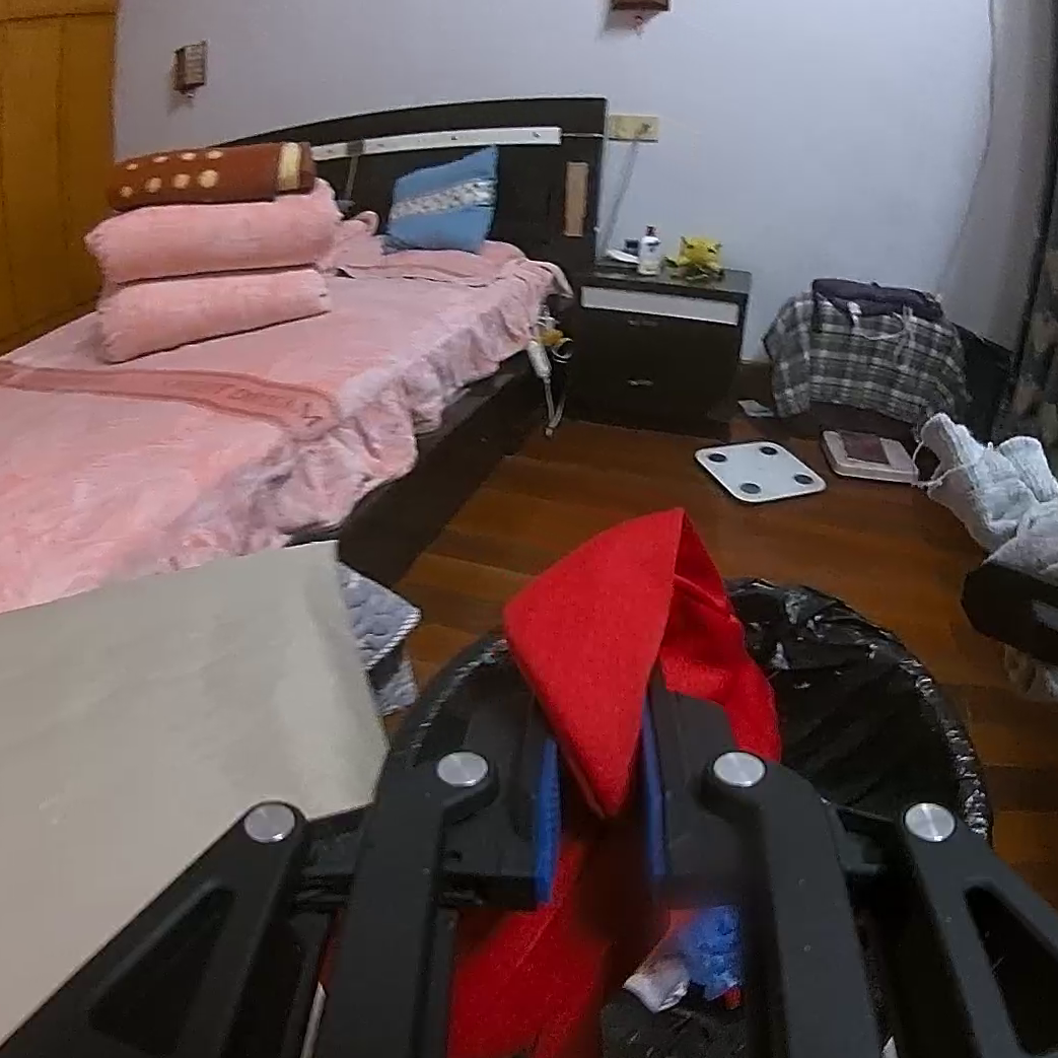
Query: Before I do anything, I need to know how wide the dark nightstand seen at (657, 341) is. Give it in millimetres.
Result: 489mm
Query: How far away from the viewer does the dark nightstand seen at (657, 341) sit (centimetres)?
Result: 176.4cm
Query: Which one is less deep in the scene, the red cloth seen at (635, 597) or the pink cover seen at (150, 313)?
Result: the red cloth
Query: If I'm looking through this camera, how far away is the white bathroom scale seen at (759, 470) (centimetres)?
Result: 169.9cm
